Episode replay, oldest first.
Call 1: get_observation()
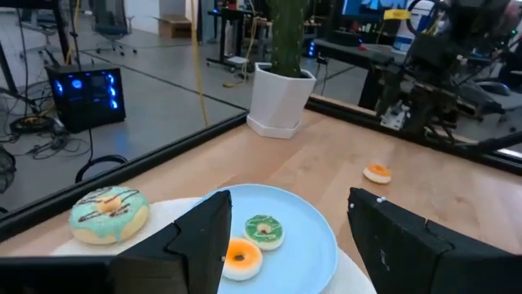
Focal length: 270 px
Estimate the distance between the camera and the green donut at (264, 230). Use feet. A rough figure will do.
1 foot or so.

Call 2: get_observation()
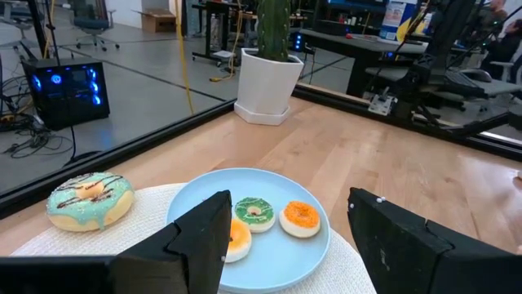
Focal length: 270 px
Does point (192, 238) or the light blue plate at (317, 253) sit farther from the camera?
The light blue plate at (317, 253) is the more distant one.

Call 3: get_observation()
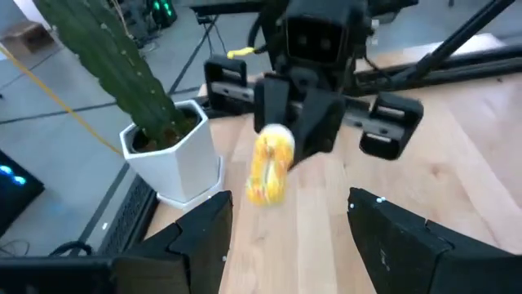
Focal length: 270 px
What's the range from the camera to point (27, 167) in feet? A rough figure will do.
About 7 feet.

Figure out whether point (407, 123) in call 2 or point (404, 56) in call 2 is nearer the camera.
Point (407, 123) in call 2 is closest.

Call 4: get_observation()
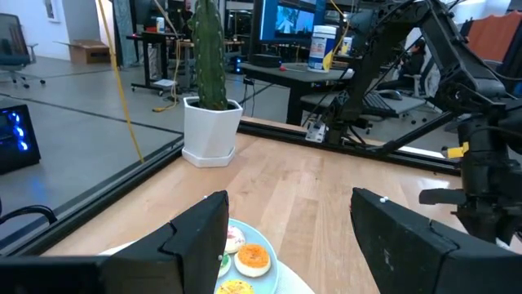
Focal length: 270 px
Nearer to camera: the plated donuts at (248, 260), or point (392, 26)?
Pretty sure it's the plated donuts at (248, 260).

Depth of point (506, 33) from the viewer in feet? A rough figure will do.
Estimated at 10 feet.

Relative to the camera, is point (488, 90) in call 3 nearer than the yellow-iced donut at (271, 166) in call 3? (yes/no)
no

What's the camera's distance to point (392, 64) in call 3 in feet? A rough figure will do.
2 feet, roughly.

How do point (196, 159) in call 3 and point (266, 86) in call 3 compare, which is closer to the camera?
That's point (266, 86) in call 3.

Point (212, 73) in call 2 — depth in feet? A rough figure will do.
The camera is 13 feet from point (212, 73) in call 2.

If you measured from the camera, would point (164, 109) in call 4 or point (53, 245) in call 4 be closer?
Point (53, 245) in call 4 is closer.

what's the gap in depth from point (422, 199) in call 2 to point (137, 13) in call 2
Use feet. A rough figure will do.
Close to 17 feet.

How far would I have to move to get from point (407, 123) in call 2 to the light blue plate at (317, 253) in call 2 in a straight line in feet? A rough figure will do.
Roughly 2 feet in a straight line.

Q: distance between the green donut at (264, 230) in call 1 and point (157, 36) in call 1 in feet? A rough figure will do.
Best guess: 21 feet.

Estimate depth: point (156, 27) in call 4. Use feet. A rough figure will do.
The depth is 13 feet.

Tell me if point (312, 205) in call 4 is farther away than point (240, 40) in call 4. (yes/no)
no

